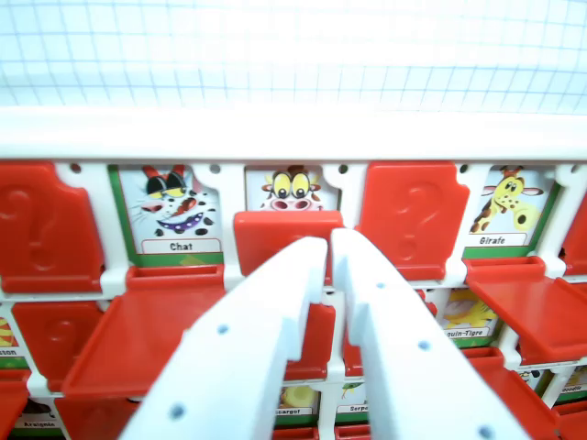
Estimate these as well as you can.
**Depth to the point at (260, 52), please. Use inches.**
It's about 2.6 in away.

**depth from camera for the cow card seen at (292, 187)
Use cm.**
8.6 cm from the camera.

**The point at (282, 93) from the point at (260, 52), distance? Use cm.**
About 0.9 cm.

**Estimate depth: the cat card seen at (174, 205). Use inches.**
3.3 in.

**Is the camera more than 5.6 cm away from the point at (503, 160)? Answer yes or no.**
Yes

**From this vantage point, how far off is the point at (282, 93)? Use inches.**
It's about 2.8 in away.

